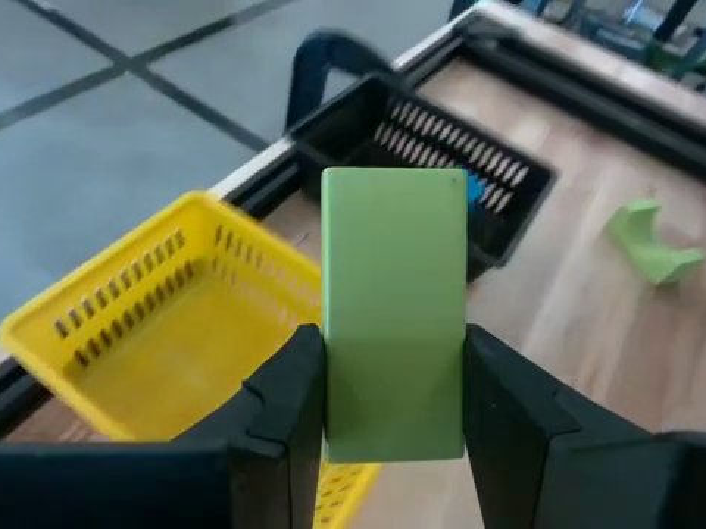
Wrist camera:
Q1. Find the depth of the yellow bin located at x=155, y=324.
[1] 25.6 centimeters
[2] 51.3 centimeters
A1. [1] 25.6 centimeters

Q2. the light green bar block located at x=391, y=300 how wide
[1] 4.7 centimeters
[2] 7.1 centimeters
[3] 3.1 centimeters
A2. [3] 3.1 centimeters

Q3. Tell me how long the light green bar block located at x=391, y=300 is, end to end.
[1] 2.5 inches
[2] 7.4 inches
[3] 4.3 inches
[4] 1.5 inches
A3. [1] 2.5 inches

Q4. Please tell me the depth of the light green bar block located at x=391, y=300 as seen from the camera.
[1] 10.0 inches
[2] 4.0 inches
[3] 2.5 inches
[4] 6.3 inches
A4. [2] 4.0 inches

